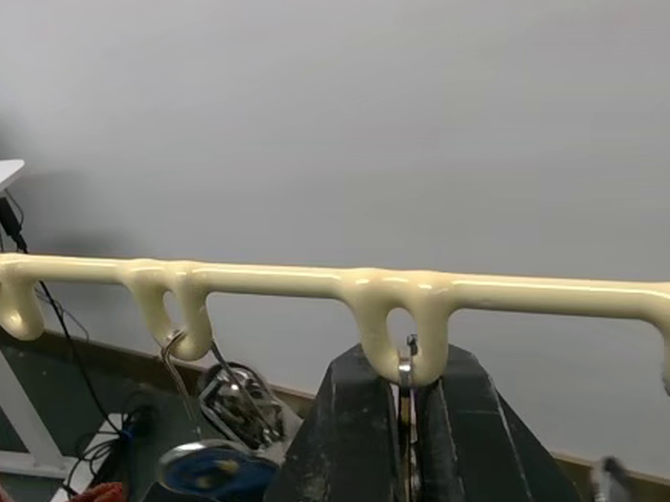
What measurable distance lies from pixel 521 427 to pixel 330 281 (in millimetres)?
31

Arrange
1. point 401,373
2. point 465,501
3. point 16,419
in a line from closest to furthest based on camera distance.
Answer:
point 465,501, point 401,373, point 16,419

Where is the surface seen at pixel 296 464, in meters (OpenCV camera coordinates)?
(-0.004, 0.025, 0.068)

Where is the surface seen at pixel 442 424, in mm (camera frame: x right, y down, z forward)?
(13, 21, 73)

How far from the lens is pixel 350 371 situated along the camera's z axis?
8.4cm

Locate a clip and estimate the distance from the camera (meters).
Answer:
(408, 374), 0.081 meters

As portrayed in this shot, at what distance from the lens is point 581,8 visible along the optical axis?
648 mm

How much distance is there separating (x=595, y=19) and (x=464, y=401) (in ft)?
2.239

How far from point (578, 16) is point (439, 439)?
2.257 feet

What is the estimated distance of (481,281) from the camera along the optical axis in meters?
0.078

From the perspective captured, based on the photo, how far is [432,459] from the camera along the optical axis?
71 millimetres

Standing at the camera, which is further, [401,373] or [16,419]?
[16,419]

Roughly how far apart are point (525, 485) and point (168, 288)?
2.48 inches

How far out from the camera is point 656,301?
0.074 metres

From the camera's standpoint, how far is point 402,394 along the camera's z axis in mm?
82

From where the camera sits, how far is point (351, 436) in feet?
0.228

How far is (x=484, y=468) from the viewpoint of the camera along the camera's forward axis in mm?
64
